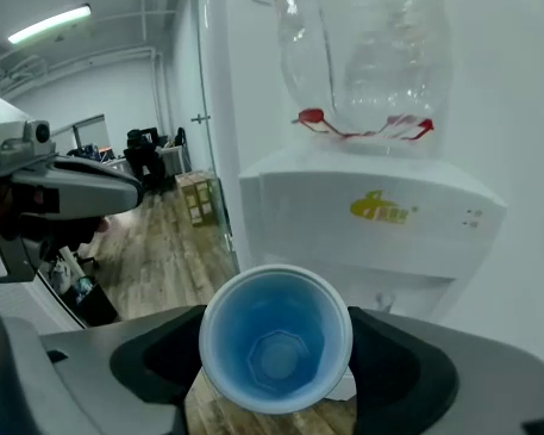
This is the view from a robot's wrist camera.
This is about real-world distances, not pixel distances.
Operator: Can you estimate how far point (348, 191) is from point (170, 224)?
Robot: 2.10 metres.
Operator: Is point (145, 286) in front of point (136, 241), as seen from the camera? Yes or no?
Robot: Yes.
Operator: So how far is point (145, 286) from point (327, 161)?
Robot: 1.44 metres.
